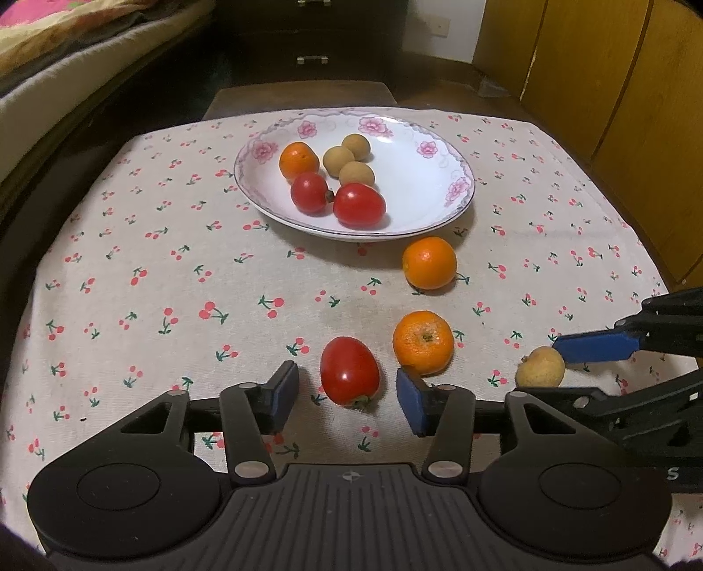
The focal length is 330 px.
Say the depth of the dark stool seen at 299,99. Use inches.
16.0 in

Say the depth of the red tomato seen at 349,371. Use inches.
5.7 in

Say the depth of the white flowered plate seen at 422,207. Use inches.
9.8 in

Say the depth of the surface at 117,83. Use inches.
11.5 in

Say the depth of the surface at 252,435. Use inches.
2.9 in

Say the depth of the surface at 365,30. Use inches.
29.6 in

